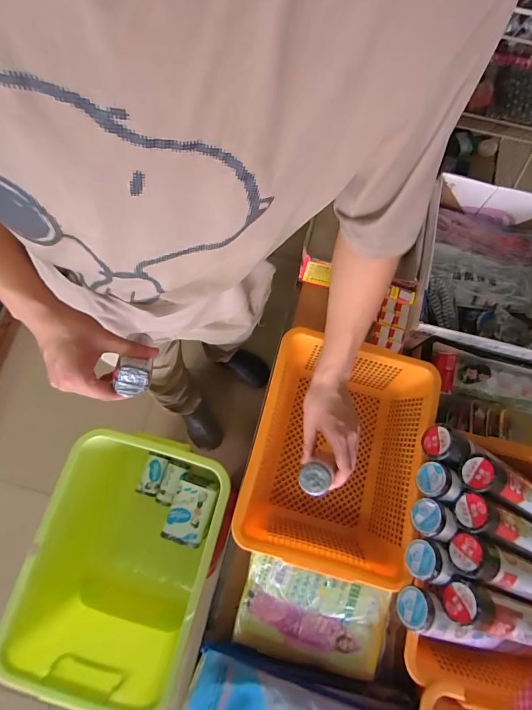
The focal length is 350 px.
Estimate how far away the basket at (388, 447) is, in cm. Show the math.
Endpoints: (374, 346), (316, 572)
True span: about 42.2 cm
Span in pixels = sqrt((374 - 316)^2 + (572 - 346)^2) = 233 px
Distance = focal length * true span / span in pixels = 350 * 42.2 / 233 = 63.4 cm
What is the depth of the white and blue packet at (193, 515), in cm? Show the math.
Endpoints: (202, 477), (180, 544)
True span: about 18.5 cm
Span in pixels = sqrt((202 - 180)^2 + (544 - 477)^2) = 71 px
Distance = focal length * true span / span in pixels = 350 * 18.5 / 71 = 91.2 cm
